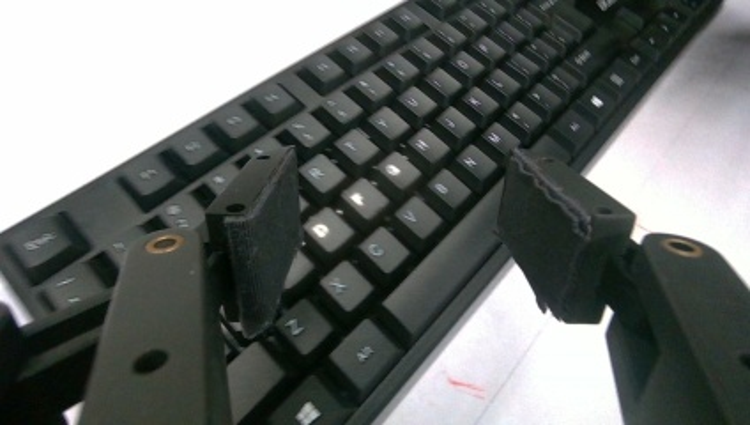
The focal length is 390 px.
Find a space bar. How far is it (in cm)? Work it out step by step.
Position in the image: (414, 303)
Endpoints: (437, 247), (469, 278)
Apparent span = √((469 − 437)² + (278 − 247)²) = 45 px
True span ≈ 1.6 cm
Distance from the camera = focal length × true span ÷ apparent span = 390 × 1.6 ÷ 45 = 13.9 cm
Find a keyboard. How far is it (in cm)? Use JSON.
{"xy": [459, 80], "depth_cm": 18.4}
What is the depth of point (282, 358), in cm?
11.8
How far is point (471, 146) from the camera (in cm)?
16.3
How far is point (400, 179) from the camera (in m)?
0.151
